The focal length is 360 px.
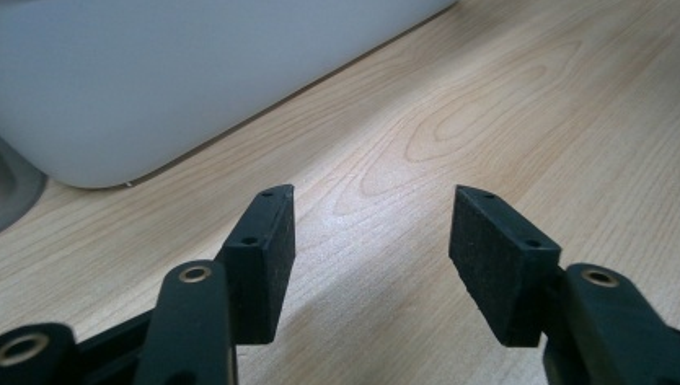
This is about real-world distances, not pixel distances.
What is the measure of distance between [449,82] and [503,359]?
149 mm

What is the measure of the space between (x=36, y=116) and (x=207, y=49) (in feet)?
0.194

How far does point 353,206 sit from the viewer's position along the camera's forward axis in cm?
14.5

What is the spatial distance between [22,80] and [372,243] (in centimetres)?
12.1

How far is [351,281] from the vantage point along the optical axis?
12.4 cm

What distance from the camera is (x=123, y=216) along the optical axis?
13.7cm

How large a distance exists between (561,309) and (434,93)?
0.502 feet

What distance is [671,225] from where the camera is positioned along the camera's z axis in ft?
0.474

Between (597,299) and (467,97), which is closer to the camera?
(597,299)

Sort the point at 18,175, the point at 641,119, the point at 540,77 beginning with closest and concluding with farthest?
the point at 18,175 → the point at 641,119 → the point at 540,77

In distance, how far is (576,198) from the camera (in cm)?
15.1

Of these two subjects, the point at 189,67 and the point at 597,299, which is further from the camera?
the point at 189,67

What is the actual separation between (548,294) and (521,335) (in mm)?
11

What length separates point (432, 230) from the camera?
13.8 centimetres

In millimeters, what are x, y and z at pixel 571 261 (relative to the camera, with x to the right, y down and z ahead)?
(87, 26, 132)

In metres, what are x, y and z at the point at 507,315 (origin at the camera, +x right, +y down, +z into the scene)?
(0.034, 0.025, 0.071)

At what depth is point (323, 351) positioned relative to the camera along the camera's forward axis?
109 millimetres

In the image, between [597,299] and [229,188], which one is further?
[229,188]

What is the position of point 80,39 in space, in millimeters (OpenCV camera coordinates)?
(-75, -44, 102)

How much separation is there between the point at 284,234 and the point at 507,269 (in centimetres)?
5.1

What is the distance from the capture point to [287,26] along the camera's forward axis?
155mm

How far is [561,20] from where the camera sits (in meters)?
0.260

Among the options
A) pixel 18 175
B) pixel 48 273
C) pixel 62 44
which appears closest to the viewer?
pixel 62 44
